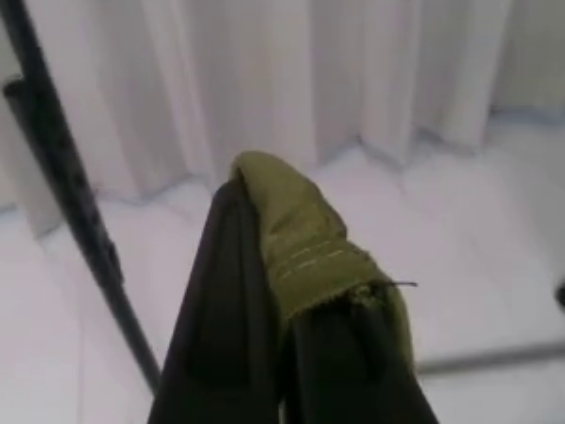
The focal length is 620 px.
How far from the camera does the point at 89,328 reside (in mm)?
1172

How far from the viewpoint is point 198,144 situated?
129.8 centimetres

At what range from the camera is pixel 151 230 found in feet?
4.408

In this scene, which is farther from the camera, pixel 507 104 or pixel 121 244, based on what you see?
pixel 507 104

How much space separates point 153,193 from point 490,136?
79.9 centimetres

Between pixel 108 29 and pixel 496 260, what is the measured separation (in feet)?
2.857

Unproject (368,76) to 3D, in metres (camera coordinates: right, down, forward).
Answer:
(0.178, -0.286, 1.313)

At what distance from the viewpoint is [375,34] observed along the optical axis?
4.059 ft

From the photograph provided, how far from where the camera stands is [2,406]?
1063 millimetres

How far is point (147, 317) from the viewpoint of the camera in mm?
1182

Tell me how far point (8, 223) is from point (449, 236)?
986mm

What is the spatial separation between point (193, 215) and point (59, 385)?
466 mm

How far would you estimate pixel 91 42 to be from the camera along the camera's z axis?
110.3 cm

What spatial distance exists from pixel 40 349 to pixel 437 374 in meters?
0.738

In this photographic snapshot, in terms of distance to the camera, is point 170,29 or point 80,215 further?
point 170,29

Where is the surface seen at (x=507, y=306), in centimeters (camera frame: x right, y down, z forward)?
(41.2, 17.5, 118.0)

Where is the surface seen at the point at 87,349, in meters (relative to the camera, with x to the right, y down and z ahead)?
(-0.376, 0.267, 1.142)

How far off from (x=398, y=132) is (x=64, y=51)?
72.3cm

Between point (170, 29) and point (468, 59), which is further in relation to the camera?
point (468, 59)

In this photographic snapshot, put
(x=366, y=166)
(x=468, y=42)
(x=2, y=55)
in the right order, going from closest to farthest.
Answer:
(x=2, y=55) → (x=468, y=42) → (x=366, y=166)

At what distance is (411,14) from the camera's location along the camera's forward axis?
1.173 metres

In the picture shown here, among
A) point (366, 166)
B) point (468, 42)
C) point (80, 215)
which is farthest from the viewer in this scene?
point (366, 166)

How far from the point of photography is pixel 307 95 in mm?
1282
